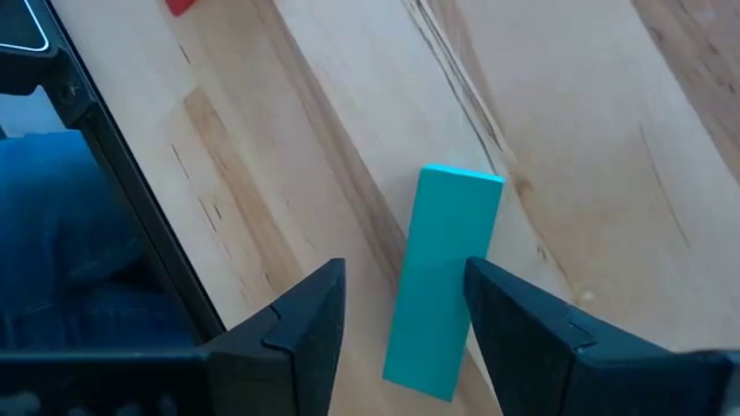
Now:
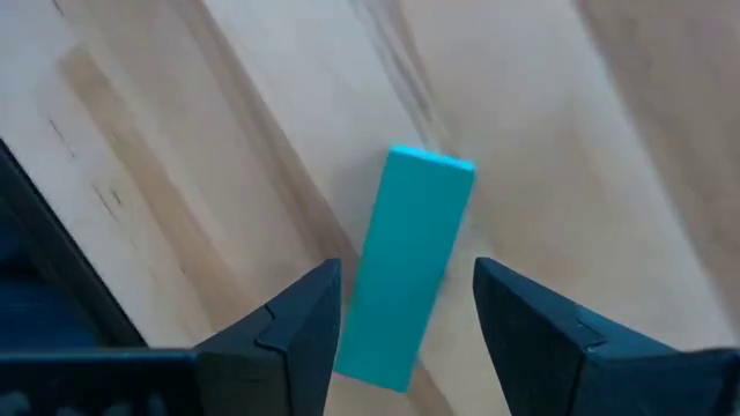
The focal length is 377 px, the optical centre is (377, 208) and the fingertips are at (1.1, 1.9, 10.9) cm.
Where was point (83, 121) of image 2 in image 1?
[197, 147]
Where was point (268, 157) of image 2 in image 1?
[344, 173]
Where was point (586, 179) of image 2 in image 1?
[660, 201]
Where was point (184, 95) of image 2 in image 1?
[277, 121]
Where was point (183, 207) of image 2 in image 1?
[270, 220]
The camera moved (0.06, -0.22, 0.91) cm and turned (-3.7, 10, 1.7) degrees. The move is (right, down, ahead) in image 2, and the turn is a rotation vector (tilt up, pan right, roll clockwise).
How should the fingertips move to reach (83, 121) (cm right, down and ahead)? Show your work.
Match in image 1: (197, 147)
Lens distortion: small, but the parallax is too slight for a reliable depth
Depth by eye ≈ 13.0 cm
Right of the camera ≈ -10.3 cm
Down from the camera ≈ -3.0 cm
From the fingertips = (right, down, depth) − fingertips = (-10.3, -3.0, 13.0) − (1.1, 1.9, 10.9) = (-11.4, -4.9, 2.1) cm
Between the fingers? no
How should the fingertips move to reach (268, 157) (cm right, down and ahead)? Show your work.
Match in image 1: (344, 173)
Lens distortion: small
Without the rotation = (344, 173) rotated by (3.7, -10, -1.7) degrees = (274, 149)
Shift in y = 149 − 157 = -8 px, too small to triangulate
Depth by eye ≈ 12.2 cm
Right of the camera = (x − centre x) × depth / focal length = (268 − 377) × 12.2 / 377 = -3.5 cm
Down from the camera = (y − centre y) × depth / focal length = (157 − 208) × 12.2 / 377 = -1.7 cm
From the fingertips = (right, down, depth) − fingertips = (-3.5, -1.7, 12.2) − (1.1, 1.9, 10.9) = (-4.6, -3.6, 1.3) cm
Between the fingers? no
